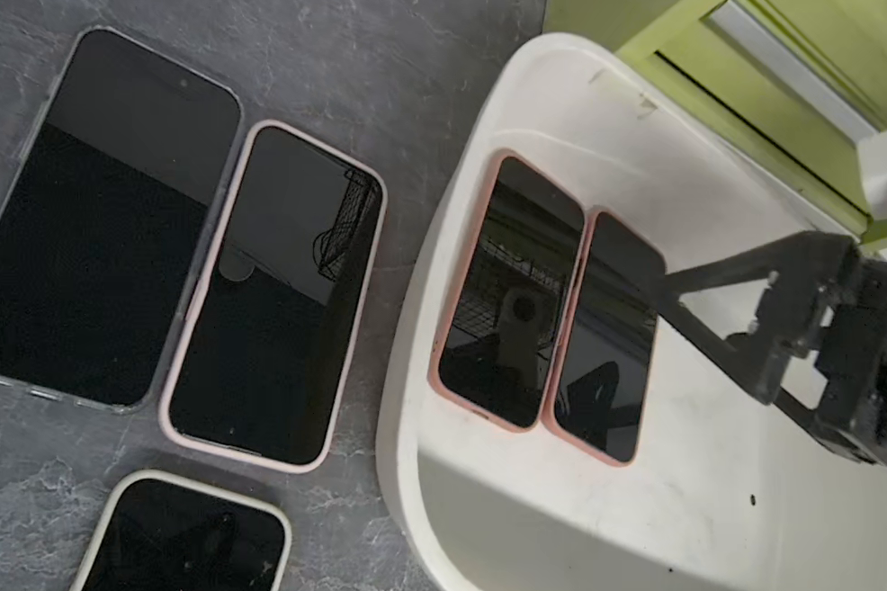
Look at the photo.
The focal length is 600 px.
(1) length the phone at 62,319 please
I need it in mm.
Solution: 150 millimeters, roughly.
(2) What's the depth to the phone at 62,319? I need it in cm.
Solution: The depth is 24.0 centimeters.
